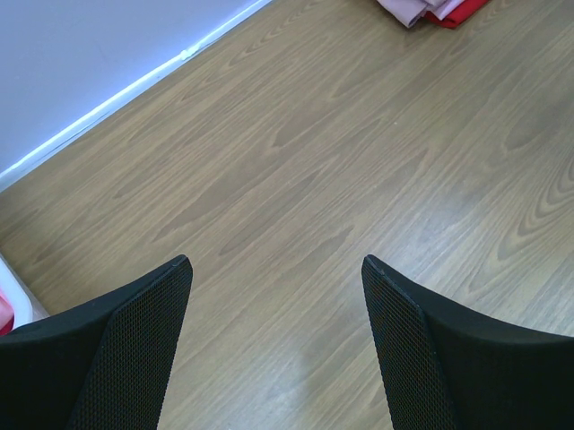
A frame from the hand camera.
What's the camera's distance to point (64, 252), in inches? 17.0 inches
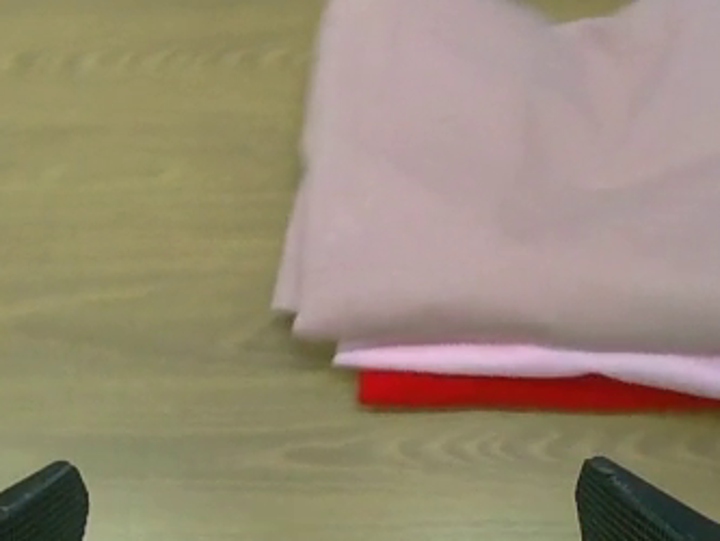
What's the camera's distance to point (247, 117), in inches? 19.9 inches
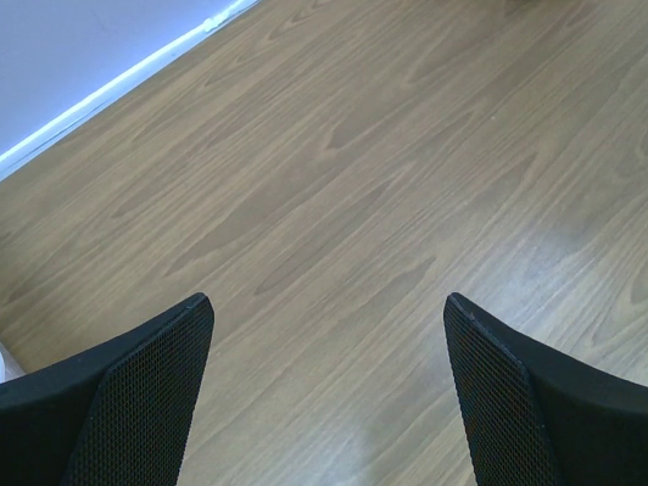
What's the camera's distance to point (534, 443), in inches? 3.1 inches
